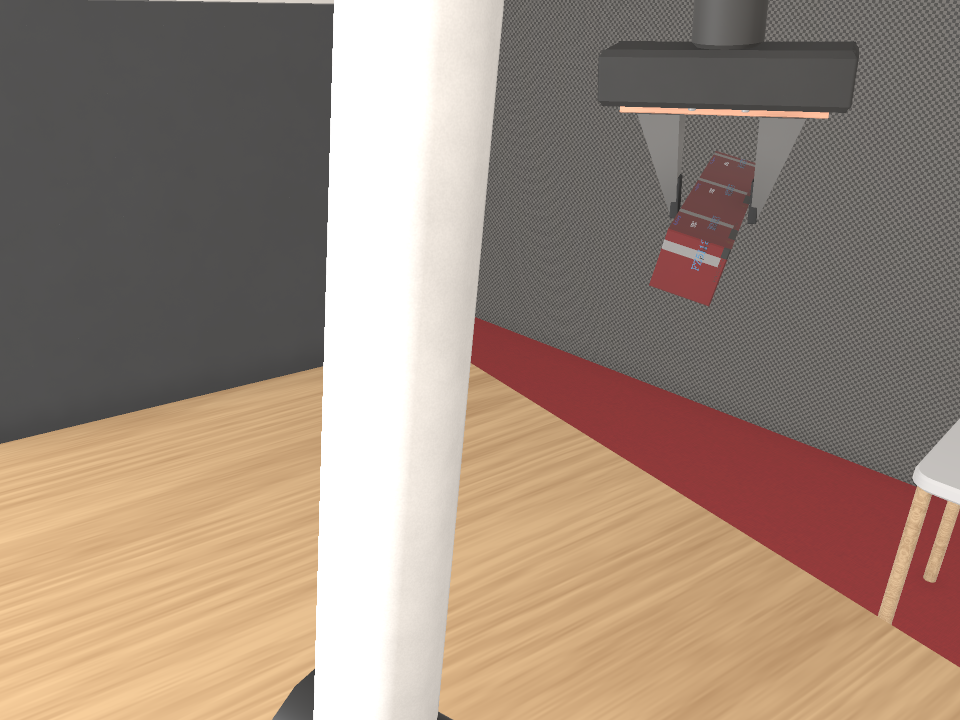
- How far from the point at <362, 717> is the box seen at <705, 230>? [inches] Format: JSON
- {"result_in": 13.7}
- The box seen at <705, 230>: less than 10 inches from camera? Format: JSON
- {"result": false}
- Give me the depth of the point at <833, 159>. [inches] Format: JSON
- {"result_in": 91.7}
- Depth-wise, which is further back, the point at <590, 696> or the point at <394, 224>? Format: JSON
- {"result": "point at <590, 696>"}
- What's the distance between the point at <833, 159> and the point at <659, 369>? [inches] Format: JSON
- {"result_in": 35.5}
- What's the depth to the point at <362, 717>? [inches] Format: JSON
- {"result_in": 13.3}
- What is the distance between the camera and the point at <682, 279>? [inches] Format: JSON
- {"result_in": 20.8}
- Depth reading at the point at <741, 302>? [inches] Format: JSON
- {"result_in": 103.9}
